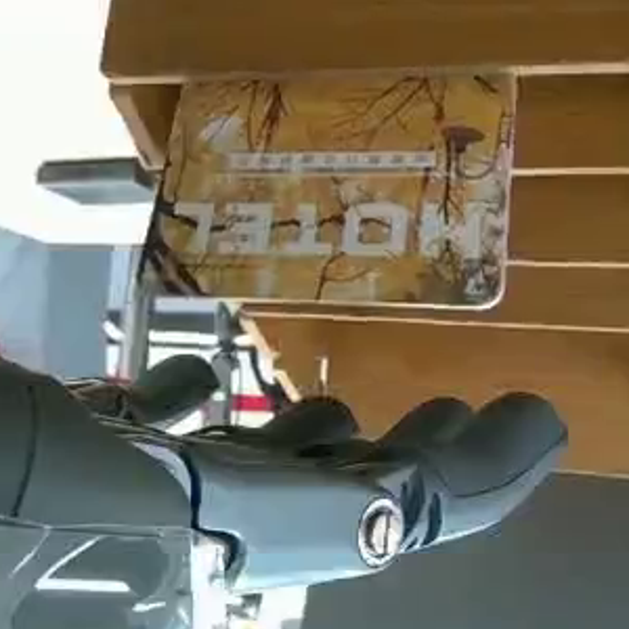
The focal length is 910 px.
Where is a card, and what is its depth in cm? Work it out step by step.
Pixel: (342, 191)
Opposite edges: (162, 190), (508, 190)
Span in the image = 508 - 162 = 346 px
True span: about 5.2 cm
Depth = focal length * true span / span in the image = 910 * 5.2 / 346 = 13.7 cm
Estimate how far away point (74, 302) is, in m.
1.64
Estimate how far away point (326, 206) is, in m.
0.13
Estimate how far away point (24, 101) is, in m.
0.43
